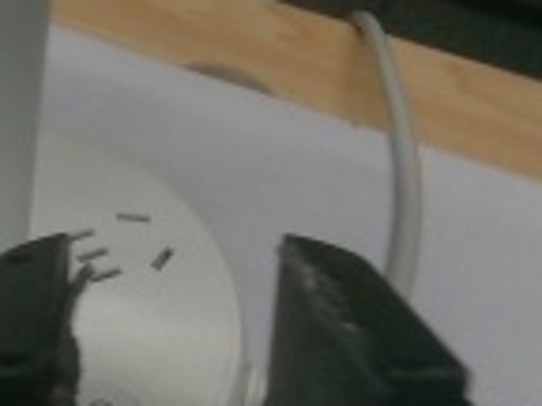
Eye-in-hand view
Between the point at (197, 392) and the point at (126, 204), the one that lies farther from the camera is the point at (126, 204).
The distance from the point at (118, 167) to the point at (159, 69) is 90mm.
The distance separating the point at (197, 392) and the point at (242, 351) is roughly 16mm.
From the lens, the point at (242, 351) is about 173mm away.
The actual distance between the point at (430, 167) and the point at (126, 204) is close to 124mm.
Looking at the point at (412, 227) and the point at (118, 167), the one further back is the point at (412, 227).
